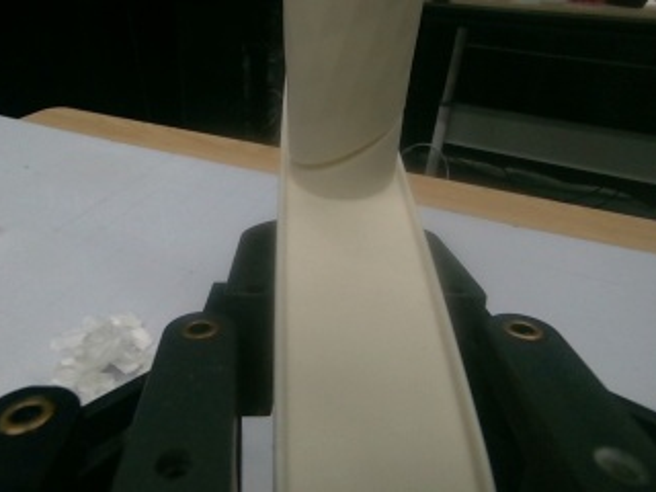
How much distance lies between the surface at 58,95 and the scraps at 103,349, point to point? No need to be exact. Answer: 120 cm.
